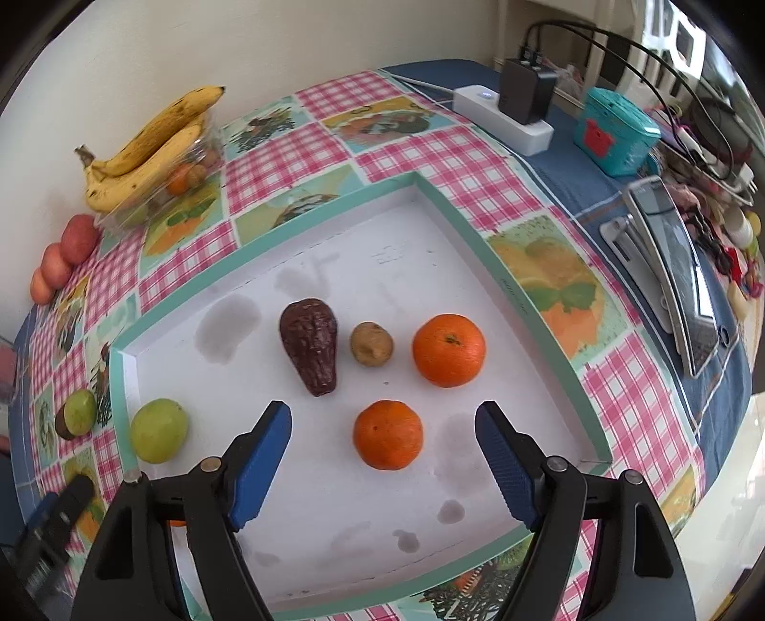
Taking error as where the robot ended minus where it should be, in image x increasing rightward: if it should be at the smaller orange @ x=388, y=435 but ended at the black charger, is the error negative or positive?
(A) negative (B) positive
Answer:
(B) positive
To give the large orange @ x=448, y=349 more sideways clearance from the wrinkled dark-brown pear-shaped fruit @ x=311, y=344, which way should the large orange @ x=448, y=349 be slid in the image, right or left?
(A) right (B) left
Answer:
(A) right
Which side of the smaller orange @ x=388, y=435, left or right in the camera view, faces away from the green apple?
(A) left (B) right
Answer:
(B) right
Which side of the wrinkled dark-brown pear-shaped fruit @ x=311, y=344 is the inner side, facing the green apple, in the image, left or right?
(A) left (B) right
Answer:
(A) left
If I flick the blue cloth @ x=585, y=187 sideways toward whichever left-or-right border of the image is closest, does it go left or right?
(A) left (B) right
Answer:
(B) right
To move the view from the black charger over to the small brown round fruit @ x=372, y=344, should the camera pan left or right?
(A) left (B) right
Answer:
(A) left
